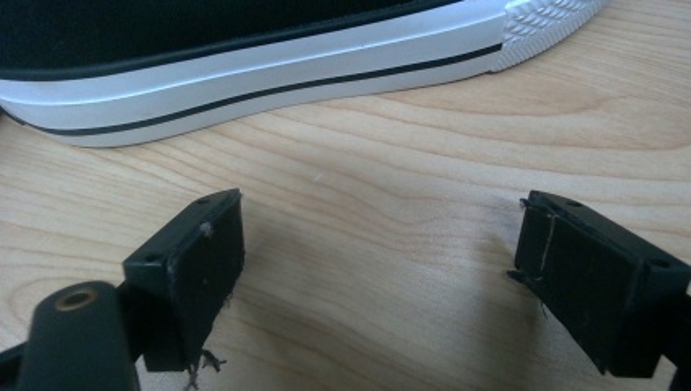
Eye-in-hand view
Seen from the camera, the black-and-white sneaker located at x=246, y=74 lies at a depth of 10.8 cm.
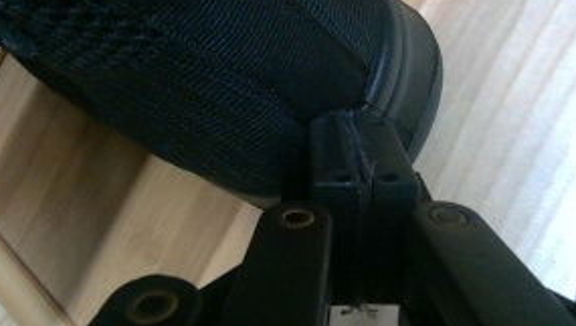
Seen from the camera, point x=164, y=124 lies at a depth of 11.4 cm.
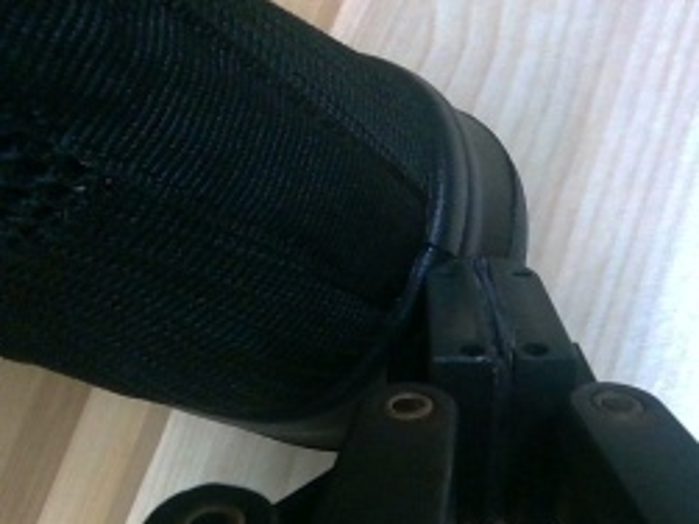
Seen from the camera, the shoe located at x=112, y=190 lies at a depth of 9.3 cm.
